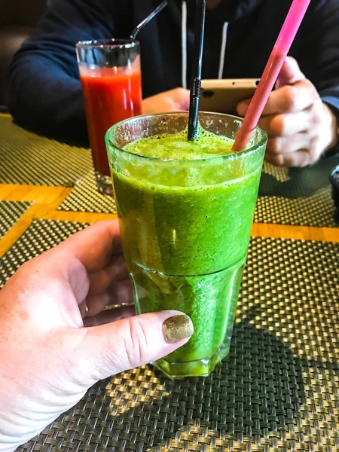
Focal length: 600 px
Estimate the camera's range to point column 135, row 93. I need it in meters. Approx. 0.553 metres.
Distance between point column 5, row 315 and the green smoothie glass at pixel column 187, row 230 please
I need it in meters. Approx. 0.118 metres.
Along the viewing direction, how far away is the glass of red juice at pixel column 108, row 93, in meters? Approx. 0.533 metres.
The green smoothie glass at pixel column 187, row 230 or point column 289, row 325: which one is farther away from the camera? Point column 289, row 325.
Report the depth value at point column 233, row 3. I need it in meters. Approx. 0.671 metres.
